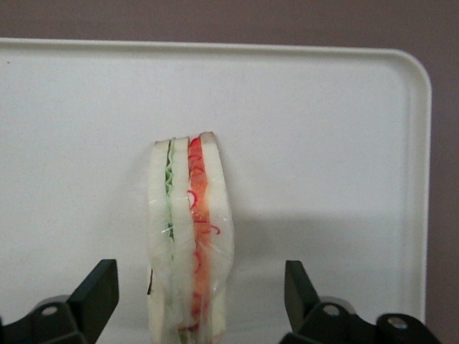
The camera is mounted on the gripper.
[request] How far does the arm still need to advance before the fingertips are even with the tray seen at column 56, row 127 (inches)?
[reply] Approximately 3.8 in.
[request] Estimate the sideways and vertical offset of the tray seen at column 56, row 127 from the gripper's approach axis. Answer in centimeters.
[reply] It's 11.8 cm left and 6.6 cm up in the gripper's frame.
